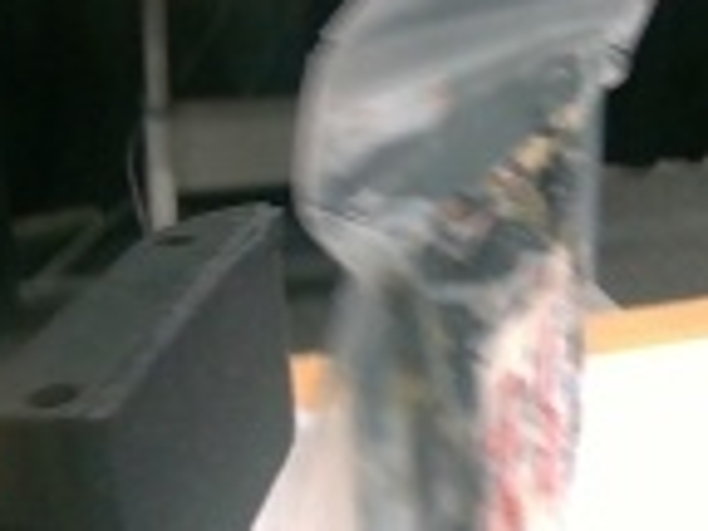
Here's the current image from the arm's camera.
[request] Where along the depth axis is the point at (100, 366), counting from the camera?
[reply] 0.081 metres.
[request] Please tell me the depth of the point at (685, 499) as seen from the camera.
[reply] 0.438 metres.
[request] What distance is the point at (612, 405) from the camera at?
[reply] 0.505 metres.
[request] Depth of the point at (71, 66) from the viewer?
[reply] 2.294 metres.
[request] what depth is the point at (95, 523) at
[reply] 0.077 metres.
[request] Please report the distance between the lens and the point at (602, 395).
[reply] 0.515 metres.
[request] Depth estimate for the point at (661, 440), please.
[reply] 0.479 metres.
